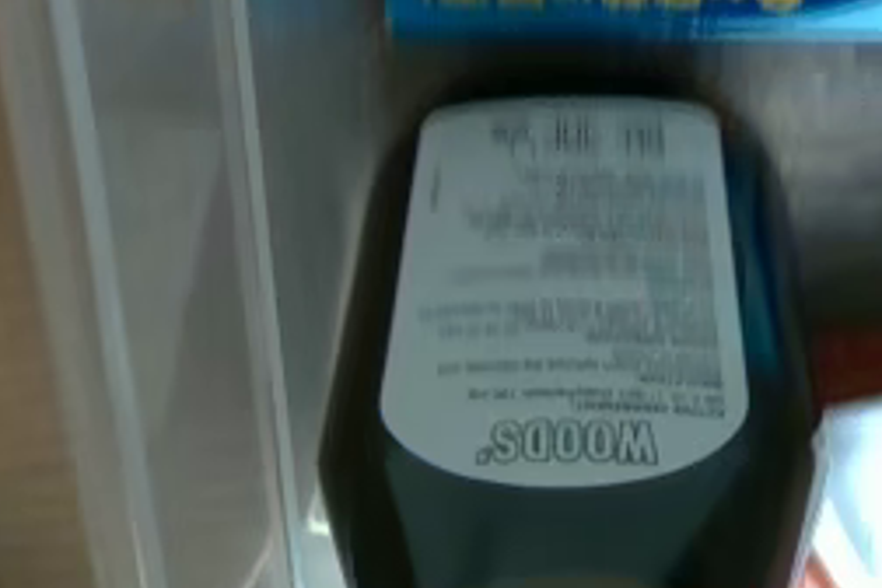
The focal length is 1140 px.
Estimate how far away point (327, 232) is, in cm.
17.1
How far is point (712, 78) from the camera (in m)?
0.162
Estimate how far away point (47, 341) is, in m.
0.178
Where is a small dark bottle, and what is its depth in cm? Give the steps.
Pixel: (568, 439)
Edge pixels: (323, 441), (813, 448)
Apparent span = √((813 - 323)² + (448 - 441)²) = 490 px
True span ≈ 4.8 cm
Distance = focal length · true span / apparent span = 1140 · 4.8 / 490 = 11.2 cm
